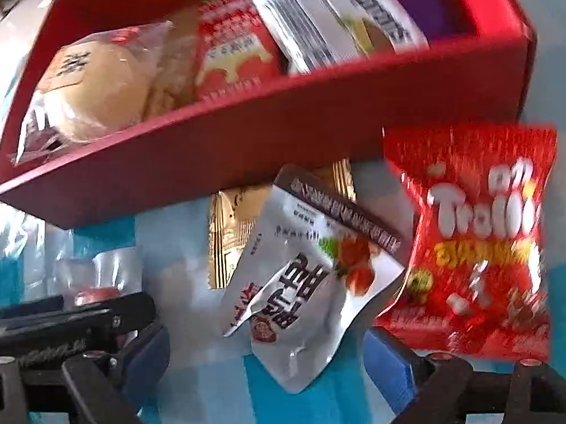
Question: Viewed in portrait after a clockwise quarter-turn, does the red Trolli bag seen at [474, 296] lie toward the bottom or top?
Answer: Bottom

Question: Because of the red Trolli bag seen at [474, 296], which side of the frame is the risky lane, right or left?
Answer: Right

